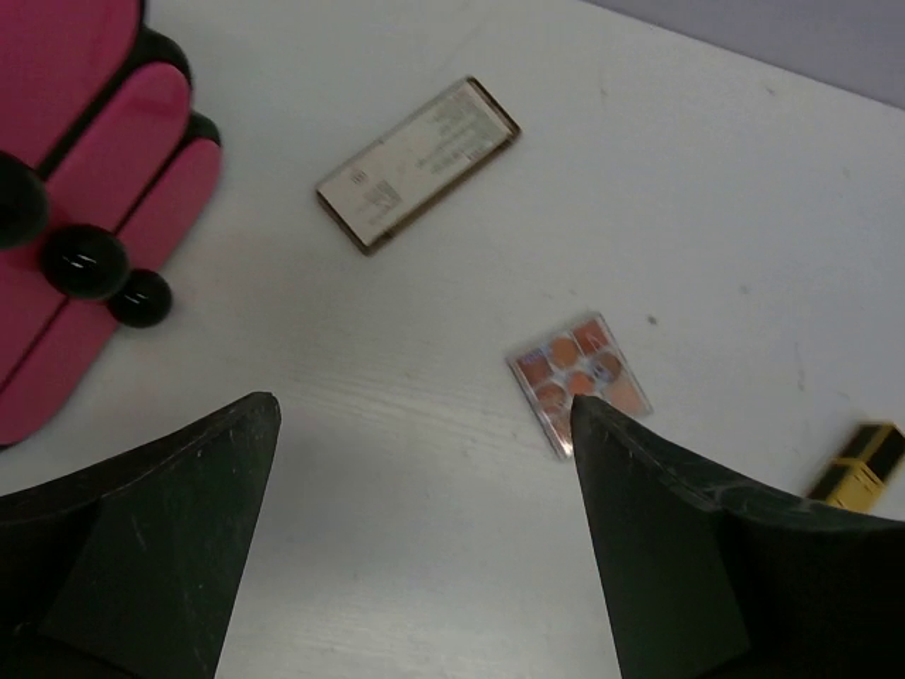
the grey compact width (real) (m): 0.048
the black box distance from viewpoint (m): 0.343
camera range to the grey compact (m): 0.339
